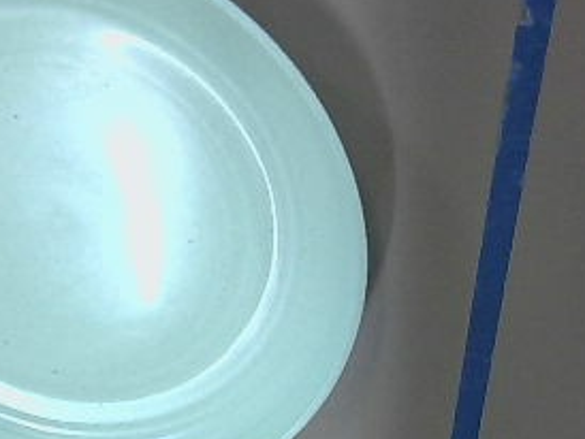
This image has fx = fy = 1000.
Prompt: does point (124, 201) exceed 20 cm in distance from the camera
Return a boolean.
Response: true

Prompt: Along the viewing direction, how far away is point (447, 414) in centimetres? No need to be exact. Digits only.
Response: 35

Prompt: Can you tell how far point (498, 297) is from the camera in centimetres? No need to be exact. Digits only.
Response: 32

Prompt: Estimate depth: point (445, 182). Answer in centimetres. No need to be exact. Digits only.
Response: 31

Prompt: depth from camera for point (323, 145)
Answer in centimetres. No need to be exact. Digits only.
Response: 29

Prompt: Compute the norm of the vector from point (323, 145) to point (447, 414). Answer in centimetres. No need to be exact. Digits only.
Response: 12

